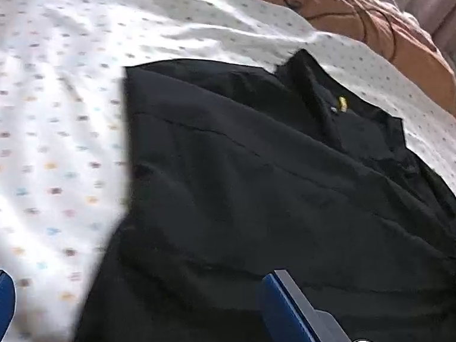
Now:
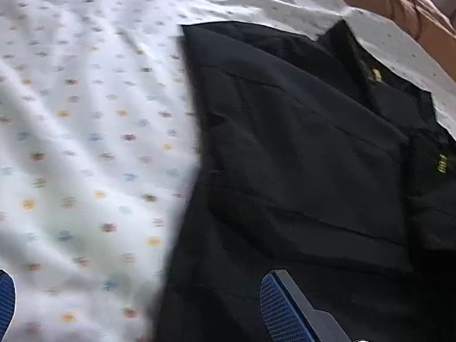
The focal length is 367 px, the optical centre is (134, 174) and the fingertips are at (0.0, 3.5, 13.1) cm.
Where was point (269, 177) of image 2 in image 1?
[192, 230]
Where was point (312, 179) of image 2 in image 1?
[244, 229]
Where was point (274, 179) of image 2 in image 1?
[198, 231]
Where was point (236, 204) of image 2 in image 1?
[153, 260]
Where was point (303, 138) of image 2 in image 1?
[239, 185]
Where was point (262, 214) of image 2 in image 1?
[178, 271]
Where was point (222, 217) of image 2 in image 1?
[141, 270]
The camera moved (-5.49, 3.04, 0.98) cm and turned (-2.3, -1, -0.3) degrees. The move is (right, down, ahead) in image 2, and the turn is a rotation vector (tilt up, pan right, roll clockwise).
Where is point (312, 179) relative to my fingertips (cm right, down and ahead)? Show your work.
In image 1: (244, 229)
Lens distortion: too large to triangulate
Estimated depth ≈ 29.0 cm
Right of the camera ≈ 15.3 cm
Down from the camera ≈ 0.4 cm
From the fingertips = (right, down, depth) - fingertips = (15.3, 0.4, 29.0) - (0.0, 3.5, 13.1) = (15.3, -3.1, 15.9) cm
Would closing now pinch that exact spot? no
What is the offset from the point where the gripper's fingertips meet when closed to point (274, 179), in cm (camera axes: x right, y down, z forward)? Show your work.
In image 1: (198, 231)
Lens distortion: too large to triangulate
Estimated depth ≈ 27.3 cm
Right of the camera ≈ 10.9 cm
Down from the camera ≈ 0.3 cm
From the fingertips = (right, down, depth) - fingertips = (10.9, 0.3, 27.3) - (0.0, 3.5, 13.1) = (10.9, -3.2, 14.2) cm
Would closing now pinch that exact spot? no
